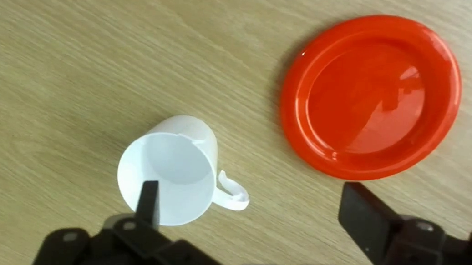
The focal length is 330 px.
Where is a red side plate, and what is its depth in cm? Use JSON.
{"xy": [370, 93], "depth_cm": 27.4}
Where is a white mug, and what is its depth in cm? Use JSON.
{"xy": [170, 157], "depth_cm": 31.8}
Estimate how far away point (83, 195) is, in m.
0.354
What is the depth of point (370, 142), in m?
0.286
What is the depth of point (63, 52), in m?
0.307
